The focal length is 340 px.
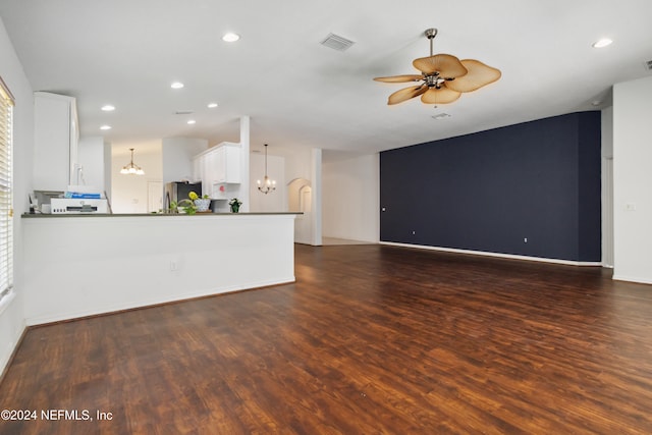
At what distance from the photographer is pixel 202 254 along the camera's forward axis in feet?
13.9

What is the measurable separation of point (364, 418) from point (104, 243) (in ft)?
10.6

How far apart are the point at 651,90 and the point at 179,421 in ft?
22.0

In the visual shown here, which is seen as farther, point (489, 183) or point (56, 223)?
point (489, 183)

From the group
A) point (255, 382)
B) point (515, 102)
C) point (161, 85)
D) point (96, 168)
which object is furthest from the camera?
point (96, 168)

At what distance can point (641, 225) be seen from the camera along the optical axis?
191 inches

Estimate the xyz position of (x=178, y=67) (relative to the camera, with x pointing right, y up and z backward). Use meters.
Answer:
(-1.71, 1.74, -3.89)

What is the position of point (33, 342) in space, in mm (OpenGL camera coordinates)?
(-2411, -1032, -2762)

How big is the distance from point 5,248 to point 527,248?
8127 millimetres

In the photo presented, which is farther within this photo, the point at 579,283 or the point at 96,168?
the point at 96,168

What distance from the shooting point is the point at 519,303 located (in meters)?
3.86

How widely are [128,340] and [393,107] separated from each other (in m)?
5.04

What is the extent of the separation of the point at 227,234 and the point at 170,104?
2.43m

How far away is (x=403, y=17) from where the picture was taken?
9.86 feet

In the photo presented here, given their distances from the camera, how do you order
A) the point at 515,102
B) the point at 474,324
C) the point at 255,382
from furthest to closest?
1. the point at 515,102
2. the point at 474,324
3. the point at 255,382

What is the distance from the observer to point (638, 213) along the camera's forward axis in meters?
4.88

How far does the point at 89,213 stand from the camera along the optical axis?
3.58 metres

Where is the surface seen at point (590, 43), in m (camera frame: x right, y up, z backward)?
(2.84, 1.87, -3.60)

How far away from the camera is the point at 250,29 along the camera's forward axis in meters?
3.13

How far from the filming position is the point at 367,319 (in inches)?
130

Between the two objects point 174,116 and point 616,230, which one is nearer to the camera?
point 616,230

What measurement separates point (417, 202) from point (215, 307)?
6.95 metres

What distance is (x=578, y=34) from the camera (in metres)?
3.40
